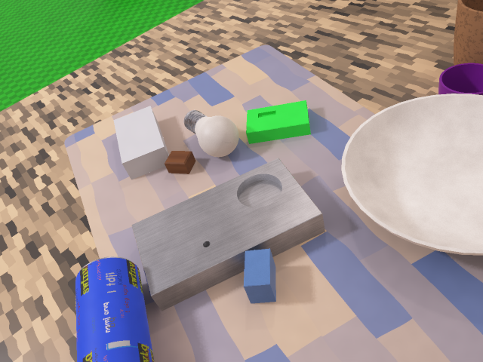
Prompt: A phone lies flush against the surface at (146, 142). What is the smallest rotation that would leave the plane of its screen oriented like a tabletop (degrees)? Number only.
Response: 0

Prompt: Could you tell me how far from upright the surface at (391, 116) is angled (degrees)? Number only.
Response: 30

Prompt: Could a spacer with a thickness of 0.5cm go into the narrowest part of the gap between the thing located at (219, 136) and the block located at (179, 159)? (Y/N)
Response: Y

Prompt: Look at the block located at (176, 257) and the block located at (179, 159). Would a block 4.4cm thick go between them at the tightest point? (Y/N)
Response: Y

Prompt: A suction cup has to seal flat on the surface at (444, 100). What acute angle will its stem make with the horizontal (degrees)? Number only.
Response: 27

